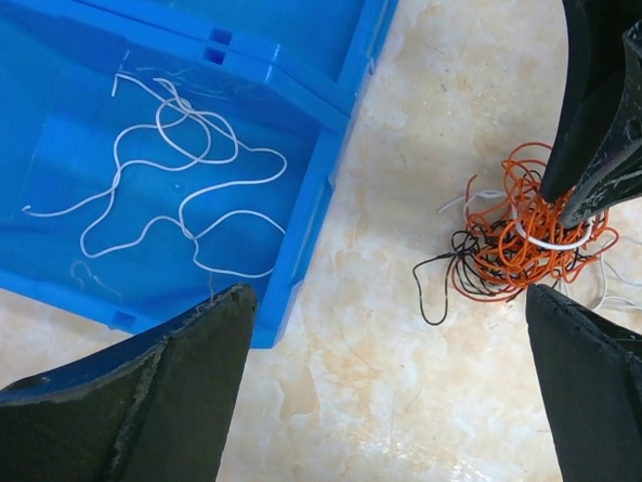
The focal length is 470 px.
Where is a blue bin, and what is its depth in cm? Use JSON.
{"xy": [25, 55], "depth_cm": 30.9}
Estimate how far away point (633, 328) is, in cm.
34.3
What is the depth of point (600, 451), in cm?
9.7
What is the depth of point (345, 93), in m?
0.284
